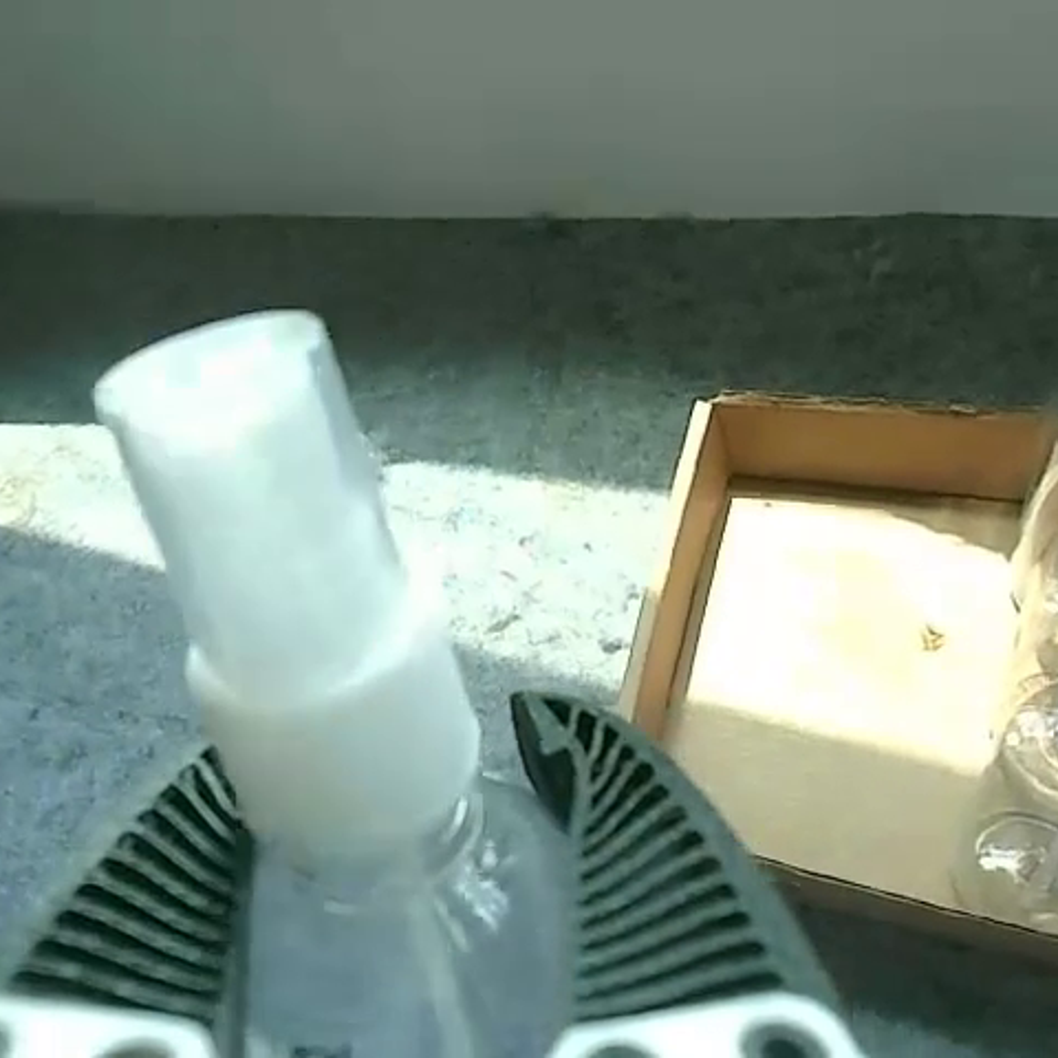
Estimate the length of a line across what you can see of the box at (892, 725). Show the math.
Actual size ≈ 15.1 cm
Endpoints: (881, 916), (913, 408)
Apparent size = sqrt((913 - 881)^2 + (916 - 408)^2) = 509 px
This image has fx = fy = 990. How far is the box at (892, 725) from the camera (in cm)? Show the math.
Distance = focal length * actual size / apparent size = 990 * 15.1 / 509 = 29.4 cm
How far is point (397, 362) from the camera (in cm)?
44.1
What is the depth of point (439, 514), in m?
0.389
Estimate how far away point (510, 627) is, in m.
0.353
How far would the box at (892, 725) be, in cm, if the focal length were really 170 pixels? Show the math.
Distance = focal length * actual size / apparent size = 170 * 15.1 / 509 = 5.0 cm
